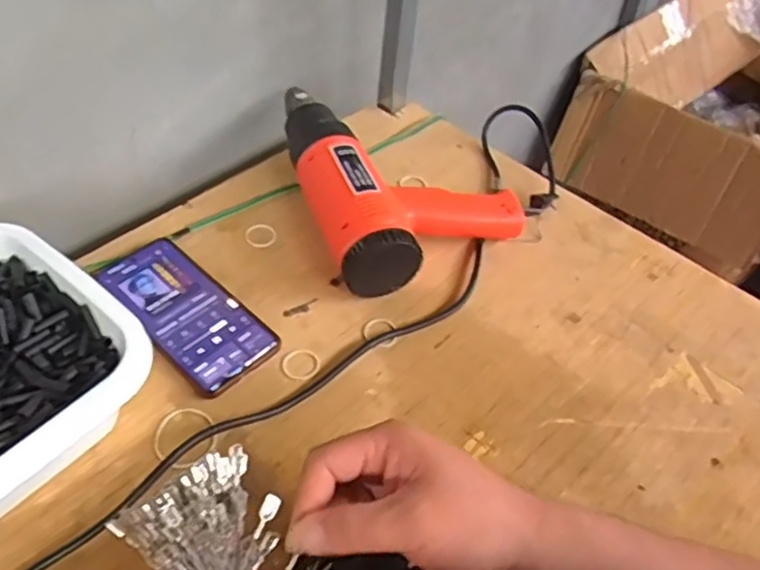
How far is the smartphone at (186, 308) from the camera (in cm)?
57.5
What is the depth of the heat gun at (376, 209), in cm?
67.9
